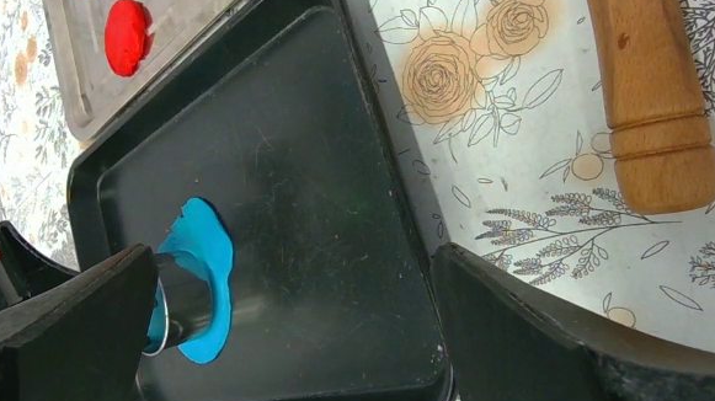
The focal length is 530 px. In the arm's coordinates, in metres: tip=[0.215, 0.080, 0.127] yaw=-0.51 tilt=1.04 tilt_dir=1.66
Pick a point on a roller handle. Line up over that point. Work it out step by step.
Roller handle: pixel (666, 169)
Where the gripper would land: (486, 206)
Offset right in the picture ≈ 0.070 m
Offset up in the picture ≈ 0.020 m
Picture right, in the arm's axes = (cos(yaw), sin(yaw)) = (cos(-0.51), sin(-0.51)) = (0.873, -0.488)
Picture up, in the arm's axes = (-sin(yaw), cos(yaw)) = (0.488, 0.873)
Move = offset right × picture right + offset up × picture up = 0.070 × (0.873, -0.488) + 0.020 × (0.488, 0.873) = (0.071, -0.017) m
Target = tip + move = (0.215, 0.080) + (0.071, -0.017) = (0.286, 0.063) m
Distance to move = √(0.071² + (-0.017)²) = 0.073 m
Lined up before moving (within 0.02 m)? 0.073 ≥ 0.02, so no
